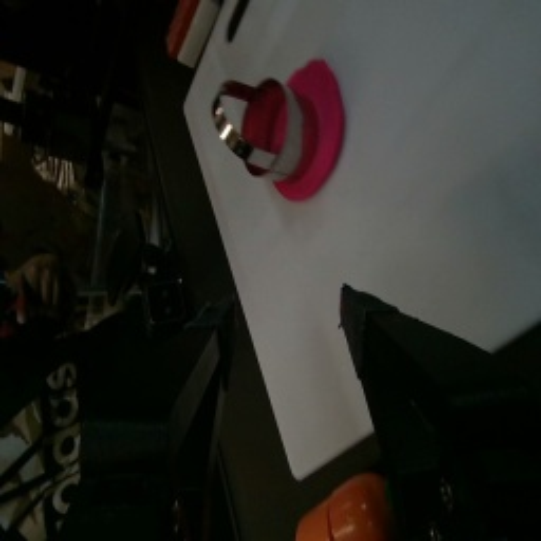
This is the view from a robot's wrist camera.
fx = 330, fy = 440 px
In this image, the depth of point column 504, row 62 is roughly 172 mm.
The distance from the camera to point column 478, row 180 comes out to 180 mm.
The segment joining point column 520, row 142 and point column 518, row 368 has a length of 88 mm.
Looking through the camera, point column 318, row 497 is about 267 mm away.
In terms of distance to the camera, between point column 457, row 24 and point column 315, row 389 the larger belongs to point column 315, row 389.
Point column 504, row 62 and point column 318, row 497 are 254 mm apart.
